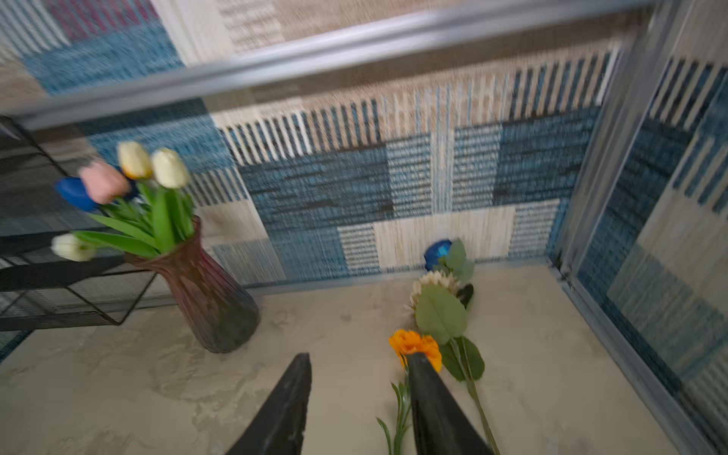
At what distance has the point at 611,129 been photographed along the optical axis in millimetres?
349

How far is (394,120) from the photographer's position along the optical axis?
0.378m

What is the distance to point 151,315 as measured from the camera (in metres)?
0.554

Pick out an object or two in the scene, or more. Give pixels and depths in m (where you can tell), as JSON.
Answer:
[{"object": "ribbed red glass vase", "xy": [204, 291]}, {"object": "orange bloom", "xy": [413, 342], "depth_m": 0.348}, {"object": "cream sunflower", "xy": [432, 278], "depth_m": 0.392}]

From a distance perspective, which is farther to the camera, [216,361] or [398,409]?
[216,361]

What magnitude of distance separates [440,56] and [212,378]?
567 mm

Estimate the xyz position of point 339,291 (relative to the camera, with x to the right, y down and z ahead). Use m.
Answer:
(-0.041, 0.125, 0.509)

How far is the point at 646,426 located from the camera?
0.947ft

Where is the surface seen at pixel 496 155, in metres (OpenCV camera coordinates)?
(0.214, -0.102, 0.402)

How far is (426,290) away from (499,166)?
0.223 meters

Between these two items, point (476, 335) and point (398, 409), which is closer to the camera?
point (398, 409)

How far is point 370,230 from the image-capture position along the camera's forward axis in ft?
1.621

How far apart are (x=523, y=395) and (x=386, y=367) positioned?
179 millimetres

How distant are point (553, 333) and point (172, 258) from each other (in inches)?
21.76

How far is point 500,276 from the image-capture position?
0.471 metres

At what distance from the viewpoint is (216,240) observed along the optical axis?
1.717 ft

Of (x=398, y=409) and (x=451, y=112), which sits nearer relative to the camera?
(x=398, y=409)

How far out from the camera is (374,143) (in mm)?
399
